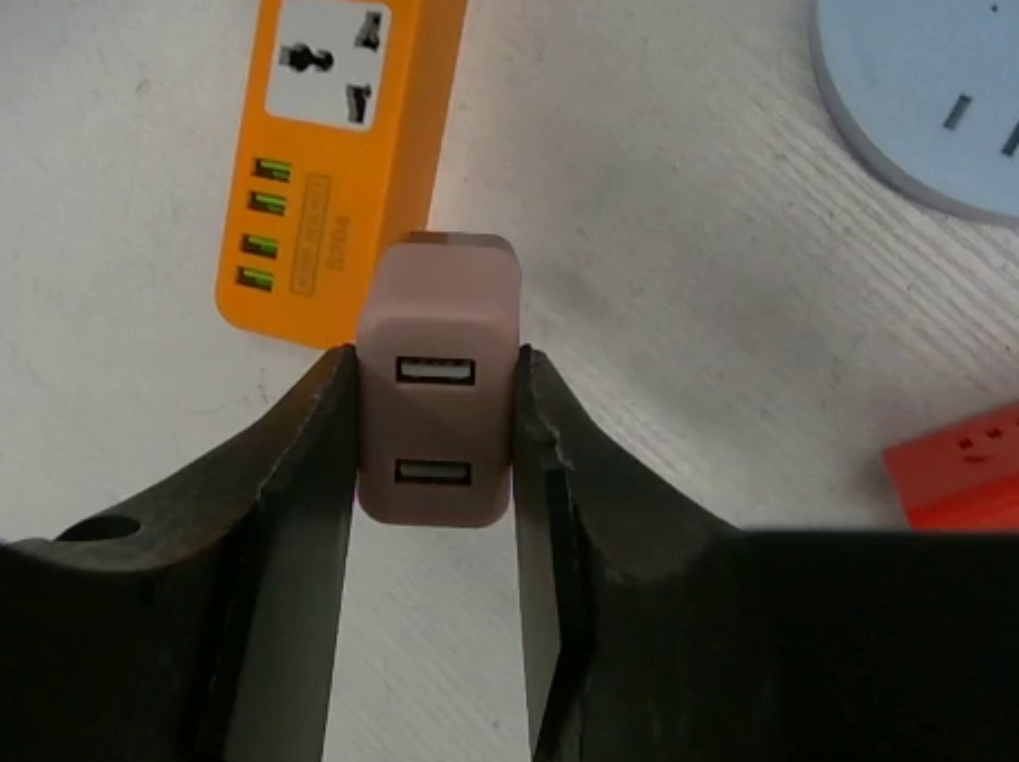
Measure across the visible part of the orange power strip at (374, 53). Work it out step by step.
Physical span ≈ 5.5 cm
Edges: (256, 33), (454, 67)
Span in pixels = sqrt((454 - 256)^2 + (67 - 33)^2) = 201 px
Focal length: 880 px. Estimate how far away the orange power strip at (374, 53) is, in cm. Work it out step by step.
Depth = focal length * physical span / span in pixels = 880 * 5.5 / 201 = 24.1 cm
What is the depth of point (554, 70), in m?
0.246
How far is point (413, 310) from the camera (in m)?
0.135
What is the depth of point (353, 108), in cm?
22.9
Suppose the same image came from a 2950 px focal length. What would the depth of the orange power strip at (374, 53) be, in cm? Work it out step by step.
Depth = focal length * physical span / span in pixels = 2950 * 5.5 / 201 = 80.7 cm
